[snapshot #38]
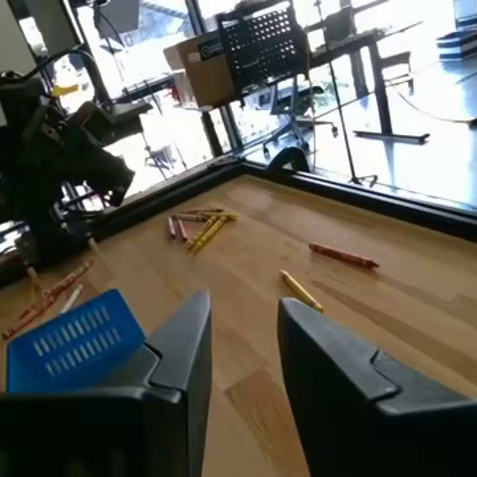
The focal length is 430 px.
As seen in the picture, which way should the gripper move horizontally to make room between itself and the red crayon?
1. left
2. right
1
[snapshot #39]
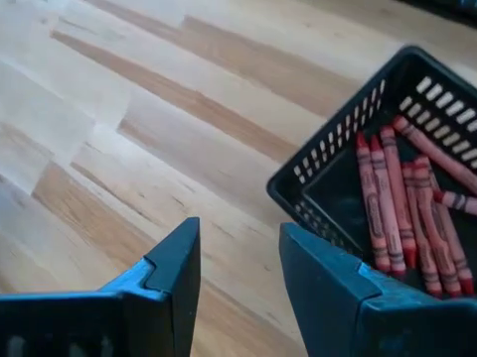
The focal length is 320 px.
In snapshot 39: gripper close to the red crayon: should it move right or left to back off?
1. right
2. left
2
